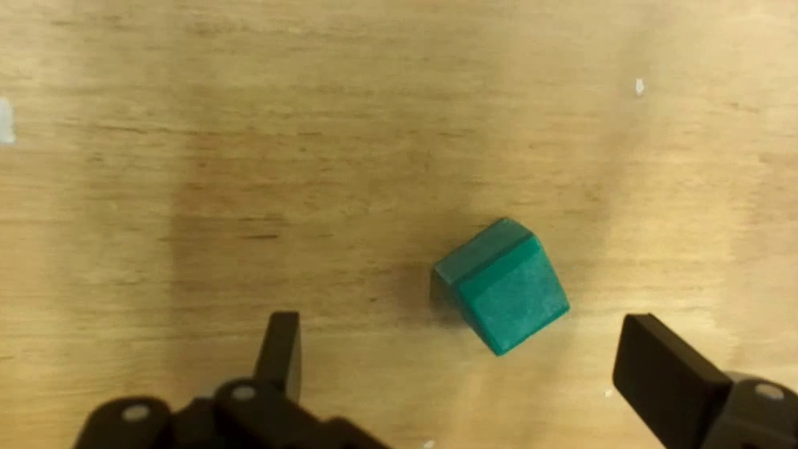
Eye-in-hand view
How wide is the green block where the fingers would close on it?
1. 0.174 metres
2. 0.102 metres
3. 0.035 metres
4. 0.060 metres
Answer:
3. 0.035 metres
